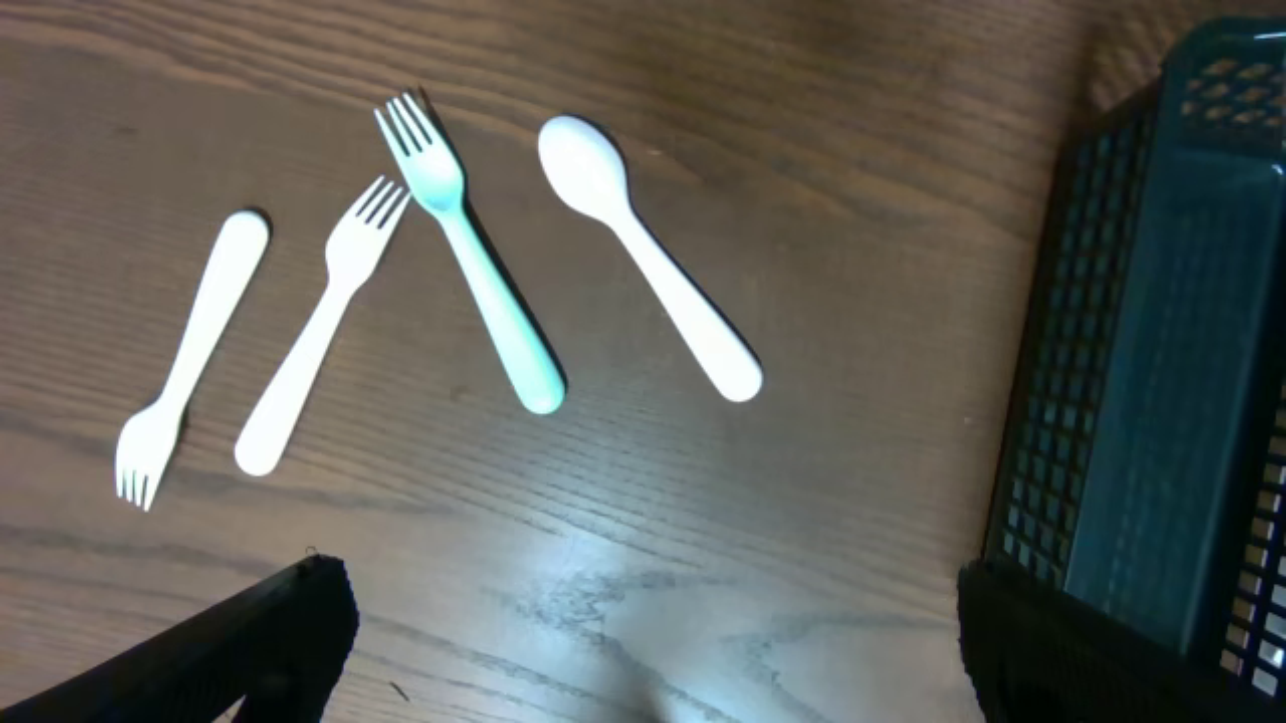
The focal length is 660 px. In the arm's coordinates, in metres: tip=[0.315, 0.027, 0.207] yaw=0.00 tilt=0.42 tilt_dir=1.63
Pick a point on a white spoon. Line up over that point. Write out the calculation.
White spoon: pixel (583, 161)
Spot straight below the gripper: (659, 414)
Error right in the picture ≈ -0.036 m
Error up in the picture ≈ 0.119 m
Picture right, in the arm's axes = (cos(yaw), sin(yaw)) = (cos(0.00), sin(0.00)) = (1.000, 0.000)
Picture up, in the arm's axes = (-sin(yaw), cos(yaw)) = (0.000, 1.000)
Move = error right × picture right + error up × picture up = -0.036 × (1.000, 0.000) + 0.119 × (0.000, 1.000) = (-0.036, 0.119) m
New position = tip + move = (0.315, 0.027) + (-0.036, 0.119) = (0.279, 0.146) m
Distance to move = √((-0.036)² + 0.119²) = 0.124 m
Lined up to begin with (within 0.02 m)? 0.124 ≥ 0.02, so no
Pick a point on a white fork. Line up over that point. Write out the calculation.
White fork: pixel (364, 229)
Spot straight below the gripper: (659, 414)
Error right in the picture ≈ -0.141 m
Error up in the picture ≈ 0.087 m
Picture right, in the arm's axes = (cos(yaw), sin(yaw)) = (cos(0.00), sin(0.00)) = (1.000, 0.000)
Picture up, in the arm's axes = (-sin(yaw), cos(yaw)) = (0.000, 1.000)
Move = error right × picture right + error up × picture up = -0.141 × (1.000, 0.000) + 0.087 × (0.000, 1.000) = (-0.141, 0.087) m
New position = tip + move = (0.315, 0.027) + (-0.141, 0.087) = (0.174, 0.114) m
Distance to move = √((-0.141)² + 0.087²) = 0.166 m
Lined up to begin with (within 0.02 m)? 0.166 ≥ 0.02, so no
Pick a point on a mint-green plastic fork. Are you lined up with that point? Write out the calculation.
Mint-green plastic fork: pixel (416, 143)
Spot straight below the gripper: (659, 414)
Error right in the picture ≈ -0.115 m
Error up in the picture ≈ 0.128 m
Picture right, in the arm's axes = (cos(yaw), sin(yaw)) = (cos(0.00), sin(0.00)) = (1.000, 0.000)
Picture up, in the arm's axes = (-sin(yaw), cos(yaw)) = (0.000, 1.000)
Move = error right × picture right + error up × picture up = -0.115 × (1.000, 0.000) + 0.128 × (0.000, 1.000) = (-0.115, 0.128) m
New position = tip + move = (0.315, 0.027) + (-0.115, 0.128) = (0.200, 0.155) m
Distance to move = √((-0.115)² + 0.128²) = 0.172 m
Lined up (within 0.02 m)? 0.172 ≥ 0.02, so no
